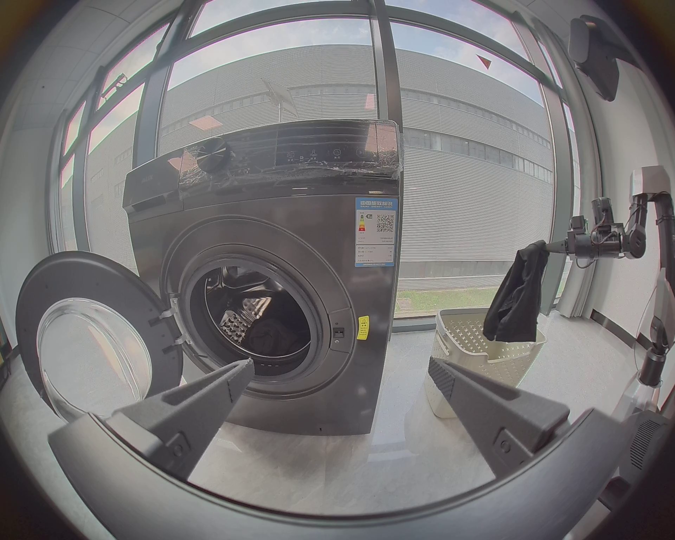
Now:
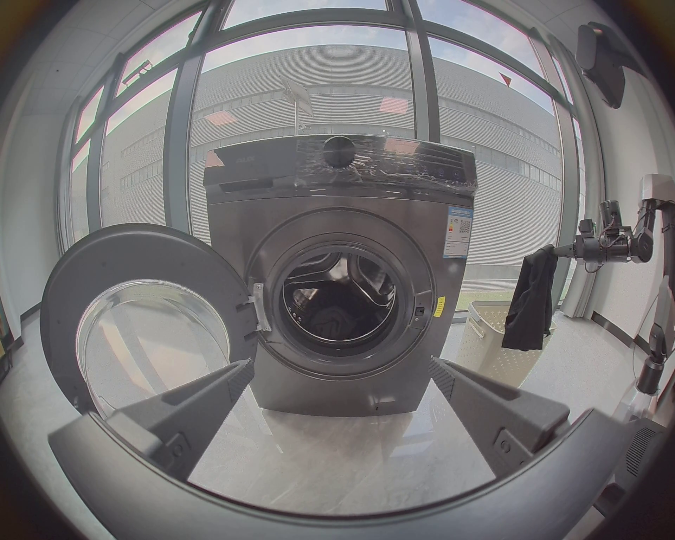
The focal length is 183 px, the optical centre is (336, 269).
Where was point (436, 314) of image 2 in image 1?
[360, 337]
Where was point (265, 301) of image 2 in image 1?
[182, 315]
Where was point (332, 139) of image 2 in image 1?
[207, 142]
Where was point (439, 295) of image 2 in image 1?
[359, 314]
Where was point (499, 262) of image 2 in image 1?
[482, 261]
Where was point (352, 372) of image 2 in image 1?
[279, 391]
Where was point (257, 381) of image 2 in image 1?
hidden
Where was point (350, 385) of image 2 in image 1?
[282, 404]
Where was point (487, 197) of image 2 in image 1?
[464, 188]
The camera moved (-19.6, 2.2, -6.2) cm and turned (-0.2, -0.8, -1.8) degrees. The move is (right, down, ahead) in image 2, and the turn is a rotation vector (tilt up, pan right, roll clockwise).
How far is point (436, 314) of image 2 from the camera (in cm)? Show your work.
In image 1: (360, 337)
Lens distortion: too large to triangulate
Depth by eye: about 40.9 cm
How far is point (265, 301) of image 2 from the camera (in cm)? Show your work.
In image 1: (182, 315)
Lens distortion: too large to triangulate
Depth by eye: about 41.5 cm
